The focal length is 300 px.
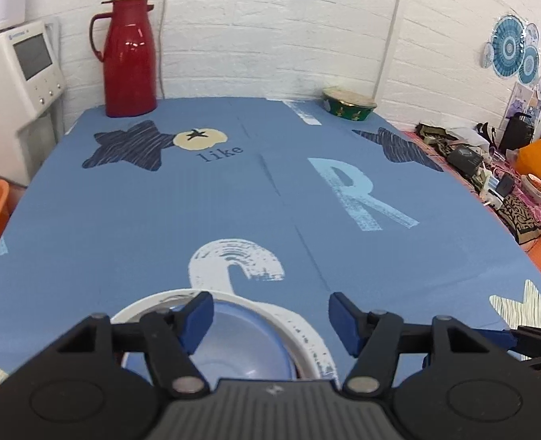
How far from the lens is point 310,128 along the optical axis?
0.662 metres

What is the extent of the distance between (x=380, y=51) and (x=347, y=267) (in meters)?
0.782

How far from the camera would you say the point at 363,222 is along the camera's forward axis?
1.350 ft

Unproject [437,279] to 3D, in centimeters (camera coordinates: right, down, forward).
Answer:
(21.8, 7.7, 34.1)

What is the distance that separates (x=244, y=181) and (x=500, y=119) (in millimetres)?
1406

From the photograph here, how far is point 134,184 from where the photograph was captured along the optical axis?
41.3 cm

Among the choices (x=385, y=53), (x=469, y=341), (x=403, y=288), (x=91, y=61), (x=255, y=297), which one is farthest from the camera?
(x=385, y=53)

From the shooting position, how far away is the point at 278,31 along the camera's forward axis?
693mm

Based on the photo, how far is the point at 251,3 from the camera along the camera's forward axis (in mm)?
624

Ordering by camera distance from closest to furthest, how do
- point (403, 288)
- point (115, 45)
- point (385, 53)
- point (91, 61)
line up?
1. point (403, 288)
2. point (115, 45)
3. point (91, 61)
4. point (385, 53)

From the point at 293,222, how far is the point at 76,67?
2.325 feet

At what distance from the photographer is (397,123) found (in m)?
0.984

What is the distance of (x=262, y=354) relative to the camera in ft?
0.581

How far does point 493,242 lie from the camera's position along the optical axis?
1.386 feet

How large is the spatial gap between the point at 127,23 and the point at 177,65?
20.0 centimetres

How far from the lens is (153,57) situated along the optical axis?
594mm

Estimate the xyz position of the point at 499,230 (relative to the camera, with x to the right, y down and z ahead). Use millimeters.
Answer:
(444, 17, 456)

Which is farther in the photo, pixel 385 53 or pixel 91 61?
pixel 385 53

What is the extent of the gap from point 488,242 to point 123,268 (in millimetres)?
556

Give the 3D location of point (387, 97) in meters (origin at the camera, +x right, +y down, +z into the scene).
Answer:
(0.397, -0.418, 0.904)

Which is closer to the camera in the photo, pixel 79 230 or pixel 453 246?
pixel 79 230

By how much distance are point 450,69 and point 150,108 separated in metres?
1.032

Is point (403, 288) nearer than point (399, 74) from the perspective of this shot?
Yes
